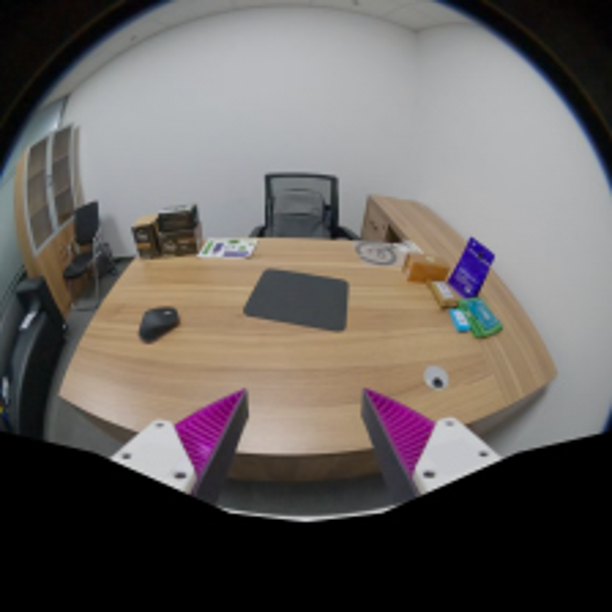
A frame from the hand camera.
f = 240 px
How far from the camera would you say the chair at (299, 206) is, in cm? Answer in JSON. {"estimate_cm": 118.6}
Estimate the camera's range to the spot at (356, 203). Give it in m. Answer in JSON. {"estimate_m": 1.869}
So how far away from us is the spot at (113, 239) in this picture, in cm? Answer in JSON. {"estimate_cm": 180.8}
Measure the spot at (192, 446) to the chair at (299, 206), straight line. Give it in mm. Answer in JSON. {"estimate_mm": 1246}
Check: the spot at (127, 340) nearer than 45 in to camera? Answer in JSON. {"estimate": true}
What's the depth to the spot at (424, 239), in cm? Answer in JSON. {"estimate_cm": 103.5}
